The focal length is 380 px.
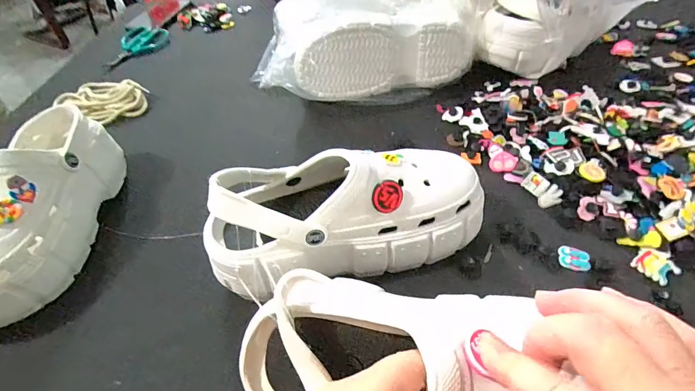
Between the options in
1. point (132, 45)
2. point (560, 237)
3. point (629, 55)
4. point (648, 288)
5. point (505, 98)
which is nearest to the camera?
point (648, 288)

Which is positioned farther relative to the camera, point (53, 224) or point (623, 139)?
point (623, 139)

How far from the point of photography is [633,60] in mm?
603

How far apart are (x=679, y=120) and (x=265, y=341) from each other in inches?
20.99

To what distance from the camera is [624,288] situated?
0.341 metres

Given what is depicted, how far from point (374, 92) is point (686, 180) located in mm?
384

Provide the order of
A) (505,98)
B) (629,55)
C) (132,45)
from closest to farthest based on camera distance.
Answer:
(505,98) → (629,55) → (132,45)

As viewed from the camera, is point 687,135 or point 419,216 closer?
point 419,216

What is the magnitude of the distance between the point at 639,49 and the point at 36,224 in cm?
84.1

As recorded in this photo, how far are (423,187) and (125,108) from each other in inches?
19.28

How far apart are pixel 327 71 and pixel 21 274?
413 millimetres

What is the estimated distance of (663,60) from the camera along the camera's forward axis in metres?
0.594

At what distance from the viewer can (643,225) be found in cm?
37.8

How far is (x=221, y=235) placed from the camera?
0.337 m

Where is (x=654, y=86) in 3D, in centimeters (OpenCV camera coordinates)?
(44.0, -15.6, 55.1)

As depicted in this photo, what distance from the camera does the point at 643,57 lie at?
0.608 metres

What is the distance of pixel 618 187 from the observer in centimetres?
40.5

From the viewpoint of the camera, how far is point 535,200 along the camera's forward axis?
0.418m

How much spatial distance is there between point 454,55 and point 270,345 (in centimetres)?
46.3

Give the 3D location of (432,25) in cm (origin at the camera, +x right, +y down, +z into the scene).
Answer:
(11.4, -22.8, 51.6)

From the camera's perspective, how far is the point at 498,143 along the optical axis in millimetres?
473

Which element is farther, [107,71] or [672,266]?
[107,71]

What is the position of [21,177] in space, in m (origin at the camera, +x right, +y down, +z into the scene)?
(-0.287, -0.016, 0.338)
